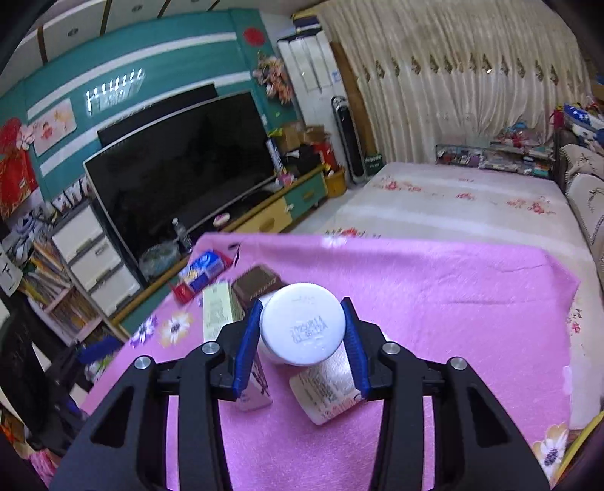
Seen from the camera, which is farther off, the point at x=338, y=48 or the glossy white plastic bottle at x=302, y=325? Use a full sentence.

Of the point at x=338, y=48 and the glossy white plastic bottle at x=302, y=325, the camera is farther from the point at x=338, y=48.

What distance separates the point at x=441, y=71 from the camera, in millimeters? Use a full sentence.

In camera coordinates, the point at x=441, y=71 has a depth of 1521 mm.

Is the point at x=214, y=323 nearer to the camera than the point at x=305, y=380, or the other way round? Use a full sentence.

In this photo, of the point at x=305, y=380 and the point at x=214, y=323, the one closer to the camera is the point at x=305, y=380.

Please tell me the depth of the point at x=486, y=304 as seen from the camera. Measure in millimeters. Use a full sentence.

The point at x=486, y=304 lies at roughly 179 mm from the camera.

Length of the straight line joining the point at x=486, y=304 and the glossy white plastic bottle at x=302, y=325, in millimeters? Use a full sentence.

distance from the point at x=486, y=304 to the glossy white plastic bottle at x=302, y=325 is roughly 209 mm

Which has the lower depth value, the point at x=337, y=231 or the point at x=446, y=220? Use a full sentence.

Of the point at x=337, y=231 and the point at x=446, y=220, the lower depth value goes to the point at x=446, y=220.

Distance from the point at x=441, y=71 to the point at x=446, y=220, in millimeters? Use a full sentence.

As the crow flies, the point at x=446, y=220 to the point at x=441, y=71 is 1794 mm.

